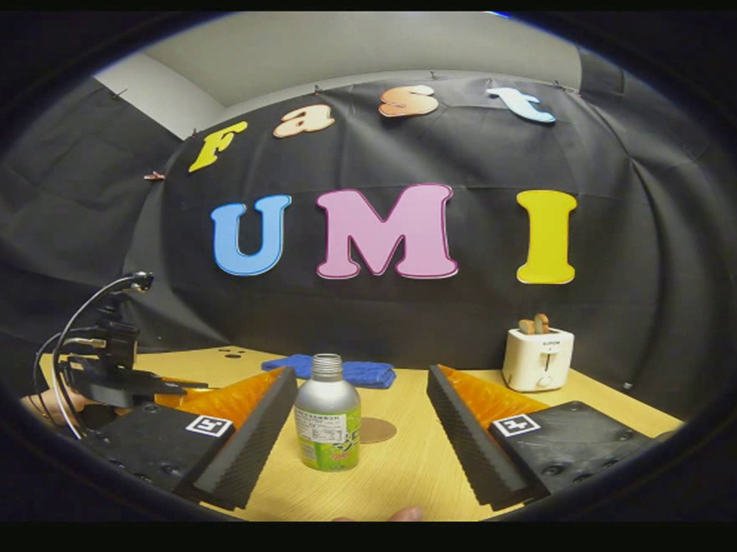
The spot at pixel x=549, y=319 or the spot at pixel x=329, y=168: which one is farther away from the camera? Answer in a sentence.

Of the spot at pixel x=549, y=319 and the spot at pixel x=329, y=168, the more distant from the viewpoint is the spot at pixel x=329, y=168.

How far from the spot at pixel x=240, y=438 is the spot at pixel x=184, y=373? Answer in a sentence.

The estimated distance from the spot at pixel x=240, y=438 to the spot at pixel x=184, y=373 is 67.9 cm.

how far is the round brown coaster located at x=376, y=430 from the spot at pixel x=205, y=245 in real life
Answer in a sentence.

Between the spot at pixel x=205, y=245 and the round brown coaster located at x=376, y=430, the distance is 82.2 cm.

